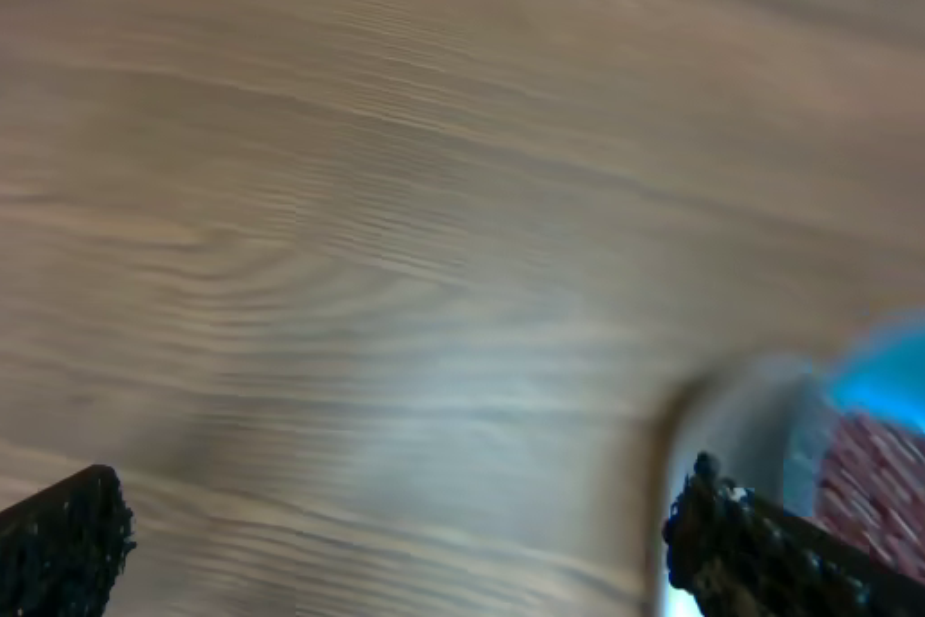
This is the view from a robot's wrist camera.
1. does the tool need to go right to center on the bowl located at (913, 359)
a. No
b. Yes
b
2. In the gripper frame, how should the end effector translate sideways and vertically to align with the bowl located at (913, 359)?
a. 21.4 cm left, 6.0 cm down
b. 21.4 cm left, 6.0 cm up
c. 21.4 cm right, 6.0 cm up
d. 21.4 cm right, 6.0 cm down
d
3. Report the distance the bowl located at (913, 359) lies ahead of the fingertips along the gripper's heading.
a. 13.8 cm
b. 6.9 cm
a
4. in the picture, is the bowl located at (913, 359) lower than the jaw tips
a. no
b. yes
a
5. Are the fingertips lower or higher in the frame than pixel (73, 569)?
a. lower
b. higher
b
